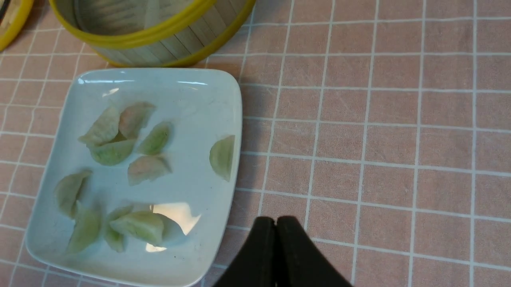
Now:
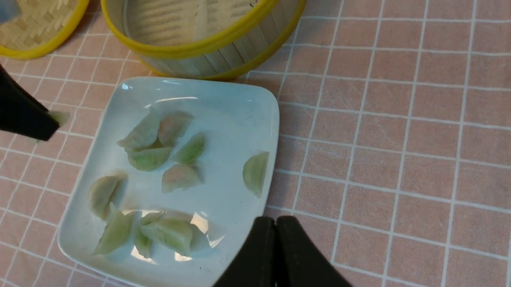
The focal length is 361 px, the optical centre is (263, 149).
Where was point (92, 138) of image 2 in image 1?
[53, 137]
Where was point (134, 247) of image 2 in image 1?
[106, 243]
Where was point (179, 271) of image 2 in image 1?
[154, 262]
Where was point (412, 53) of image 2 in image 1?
[368, 25]
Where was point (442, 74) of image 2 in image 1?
[399, 43]
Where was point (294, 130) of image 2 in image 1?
[258, 111]
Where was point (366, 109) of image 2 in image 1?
[327, 84]
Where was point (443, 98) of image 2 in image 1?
[400, 66]
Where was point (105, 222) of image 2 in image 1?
[74, 221]
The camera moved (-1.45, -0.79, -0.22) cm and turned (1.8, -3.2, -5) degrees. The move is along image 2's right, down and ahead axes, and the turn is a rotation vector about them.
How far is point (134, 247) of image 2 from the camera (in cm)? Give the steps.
Same point in image 1: (106, 243)
Lens distortion: small
Corrected for the turn = (106, 243) rotated by (-1.8, 3.2, 5) degrees = (120, 240)
Shift in x = 120 - 134 = -14 px
Pixels from centre = 120 - 263 = -143 px
Depth = (focal length * move right - pixels from centre * move ahead) / shift = (361 * (-1.45) - (-143) * (-0.22)) / (-14) = (-523.45 - 31.46) / (-14) = -554.91 / (-14) = 39.6 cm
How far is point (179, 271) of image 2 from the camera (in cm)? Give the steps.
Same point in image 1: (154, 262)
Lens distortion: small
Corrected for the turn = (154, 262) rotated by (-1.8, 3.2, 5) degrees = (165, 264)
Shift in x = 165 - 179 = -14 px
Pixels from centre = 165 - 263 = -98 px
Depth = (focal length * move right - pixels from centre * move ahead) / shift = (361 * (-1.45) - (-98) * (-0.22)) / (-14) = (-523.45 - 21.56) / (-14) = -545.01 / (-14) = 38.9 cm
